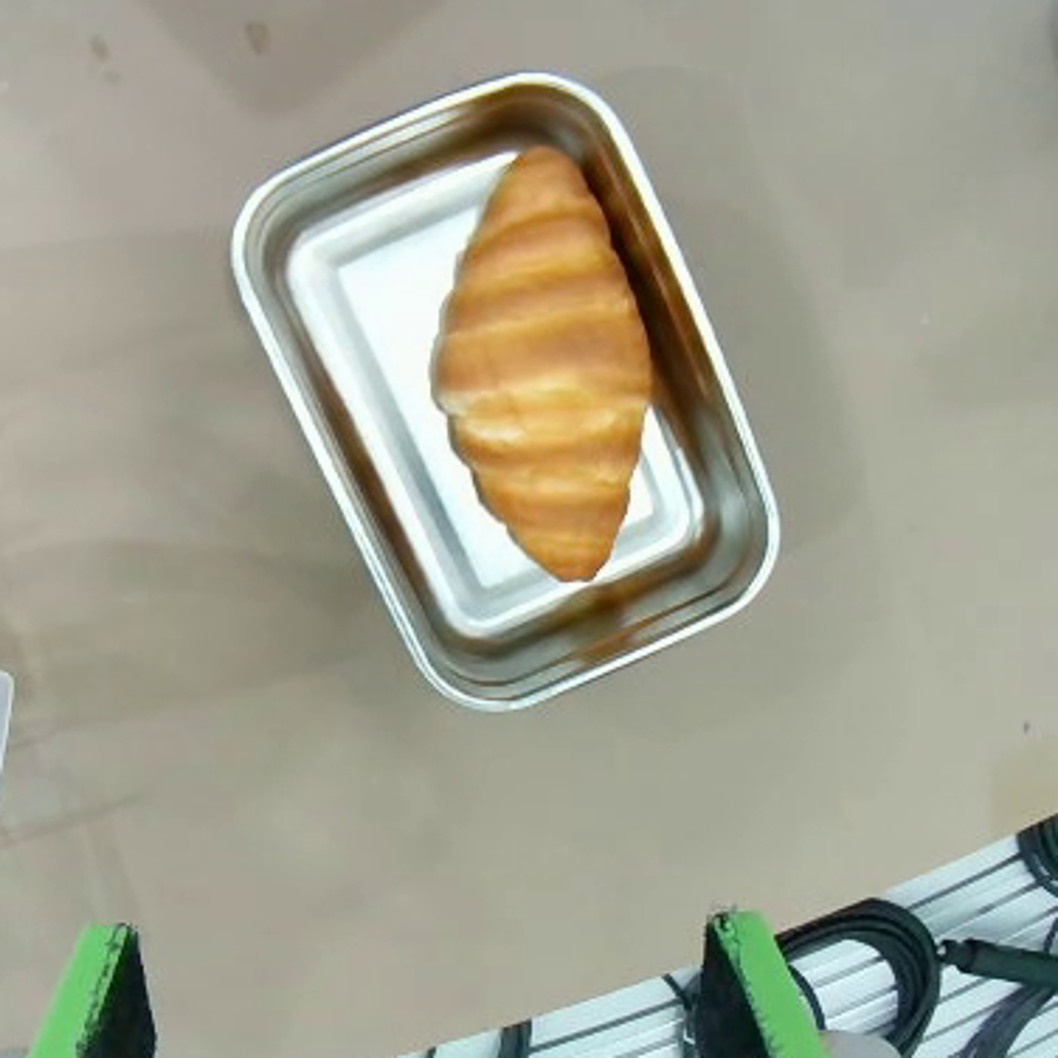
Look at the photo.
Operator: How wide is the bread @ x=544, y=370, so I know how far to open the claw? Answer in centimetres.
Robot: Something like 6.9 cm.
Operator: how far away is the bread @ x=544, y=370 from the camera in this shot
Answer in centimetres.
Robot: Its depth is about 31.2 cm.
